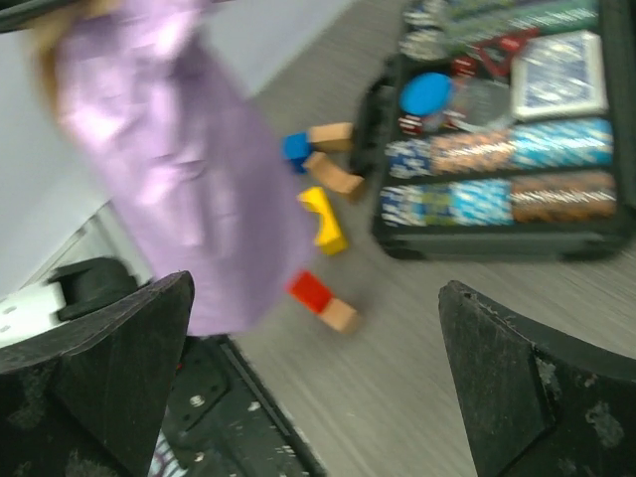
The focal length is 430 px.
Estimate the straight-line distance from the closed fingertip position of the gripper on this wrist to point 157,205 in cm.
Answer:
10.3

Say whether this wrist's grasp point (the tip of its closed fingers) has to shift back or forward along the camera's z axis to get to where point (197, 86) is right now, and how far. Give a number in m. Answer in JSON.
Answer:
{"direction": "forward", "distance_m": 0.056}

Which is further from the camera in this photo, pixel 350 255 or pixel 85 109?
pixel 350 255

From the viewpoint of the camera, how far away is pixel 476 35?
0.439m

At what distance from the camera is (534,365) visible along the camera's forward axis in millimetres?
84

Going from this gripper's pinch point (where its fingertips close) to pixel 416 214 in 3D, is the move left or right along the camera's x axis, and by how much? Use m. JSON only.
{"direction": "right", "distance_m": 0.088}

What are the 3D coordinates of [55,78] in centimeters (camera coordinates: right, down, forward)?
(-12.7, -7.7, 20.6)

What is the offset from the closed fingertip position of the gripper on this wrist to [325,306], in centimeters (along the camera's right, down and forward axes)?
(0.9, 4.7, 26.0)

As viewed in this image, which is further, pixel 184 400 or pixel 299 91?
pixel 299 91

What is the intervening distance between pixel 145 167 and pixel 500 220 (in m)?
0.270

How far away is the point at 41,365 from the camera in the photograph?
0.244 feet

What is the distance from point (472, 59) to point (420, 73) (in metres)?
0.056

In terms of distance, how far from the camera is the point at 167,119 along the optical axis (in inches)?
7.68

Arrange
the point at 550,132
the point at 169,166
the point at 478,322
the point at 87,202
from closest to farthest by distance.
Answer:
the point at 478,322 → the point at 169,166 → the point at 550,132 → the point at 87,202

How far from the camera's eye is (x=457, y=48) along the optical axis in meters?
0.449

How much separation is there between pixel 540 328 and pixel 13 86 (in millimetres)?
645

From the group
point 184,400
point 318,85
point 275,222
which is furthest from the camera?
point 318,85

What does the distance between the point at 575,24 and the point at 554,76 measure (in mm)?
64

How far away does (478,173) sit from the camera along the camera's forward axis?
37.3 cm

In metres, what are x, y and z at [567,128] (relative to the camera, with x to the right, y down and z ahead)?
(0.202, -0.089, 0.343)

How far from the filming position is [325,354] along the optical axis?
41.7 centimetres

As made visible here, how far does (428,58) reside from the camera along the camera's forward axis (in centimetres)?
46.6

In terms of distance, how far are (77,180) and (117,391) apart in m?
0.640

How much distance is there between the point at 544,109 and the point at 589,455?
1.217ft

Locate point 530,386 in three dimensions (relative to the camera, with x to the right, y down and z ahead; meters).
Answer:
(0.043, 0.030, 0.085)

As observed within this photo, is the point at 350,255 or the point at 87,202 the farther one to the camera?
the point at 87,202

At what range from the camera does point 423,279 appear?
409 millimetres
